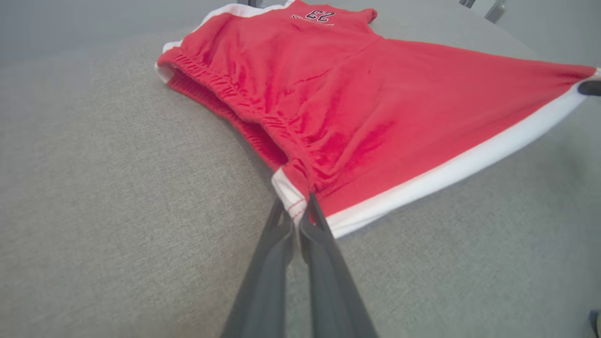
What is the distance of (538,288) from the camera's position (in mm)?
189

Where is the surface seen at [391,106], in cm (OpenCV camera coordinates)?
(7.6, -6.2, 19.3)

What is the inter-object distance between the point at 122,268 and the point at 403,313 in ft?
0.564

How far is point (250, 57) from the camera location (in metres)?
0.196

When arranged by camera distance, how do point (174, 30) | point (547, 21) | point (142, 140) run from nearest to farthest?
point (142, 140) < point (174, 30) < point (547, 21)

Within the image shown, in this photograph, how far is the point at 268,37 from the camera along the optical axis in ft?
0.697

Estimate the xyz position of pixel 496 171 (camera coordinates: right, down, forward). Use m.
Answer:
(0.201, -0.008, 0.232)

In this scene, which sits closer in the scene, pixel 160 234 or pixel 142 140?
pixel 160 234

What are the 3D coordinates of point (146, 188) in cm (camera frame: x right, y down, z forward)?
(-10.0, 0.6, 14.8)

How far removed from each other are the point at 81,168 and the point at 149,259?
82mm

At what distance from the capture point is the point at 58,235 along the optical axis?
0.125 m

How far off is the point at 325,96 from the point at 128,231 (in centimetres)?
16.4

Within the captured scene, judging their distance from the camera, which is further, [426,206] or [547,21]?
[547,21]

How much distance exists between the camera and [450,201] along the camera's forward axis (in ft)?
0.650

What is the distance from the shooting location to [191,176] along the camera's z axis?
0.158m

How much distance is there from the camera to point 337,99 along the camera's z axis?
0.627 feet

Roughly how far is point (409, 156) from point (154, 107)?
201 mm

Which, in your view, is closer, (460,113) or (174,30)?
(460,113)

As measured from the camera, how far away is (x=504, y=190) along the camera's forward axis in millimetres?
223

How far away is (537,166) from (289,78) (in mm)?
303

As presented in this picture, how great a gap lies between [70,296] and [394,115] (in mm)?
240

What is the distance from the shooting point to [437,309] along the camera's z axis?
155 millimetres

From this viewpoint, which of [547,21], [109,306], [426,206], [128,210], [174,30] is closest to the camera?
[109,306]
